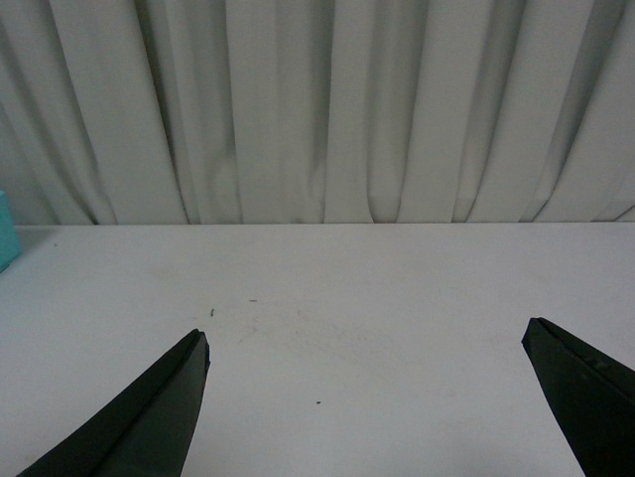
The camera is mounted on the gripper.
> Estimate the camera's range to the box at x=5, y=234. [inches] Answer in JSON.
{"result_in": 22}
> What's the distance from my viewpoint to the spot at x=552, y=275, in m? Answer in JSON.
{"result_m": 0.57}
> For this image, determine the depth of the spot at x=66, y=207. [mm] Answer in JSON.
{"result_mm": 639}
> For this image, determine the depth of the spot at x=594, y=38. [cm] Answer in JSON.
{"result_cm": 52}
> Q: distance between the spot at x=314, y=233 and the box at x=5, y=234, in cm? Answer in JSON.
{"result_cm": 46}
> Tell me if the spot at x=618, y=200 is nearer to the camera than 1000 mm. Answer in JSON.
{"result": true}
